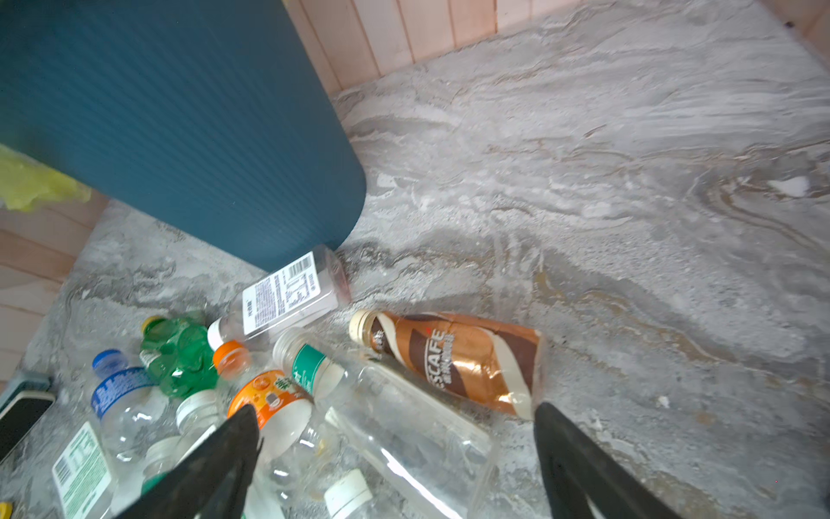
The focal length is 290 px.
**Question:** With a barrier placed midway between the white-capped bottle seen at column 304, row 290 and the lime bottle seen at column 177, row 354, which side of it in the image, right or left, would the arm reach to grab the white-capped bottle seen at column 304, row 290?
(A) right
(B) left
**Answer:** (A) right

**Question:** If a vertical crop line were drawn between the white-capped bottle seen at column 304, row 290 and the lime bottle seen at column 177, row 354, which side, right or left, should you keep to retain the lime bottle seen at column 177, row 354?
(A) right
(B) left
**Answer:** (B) left

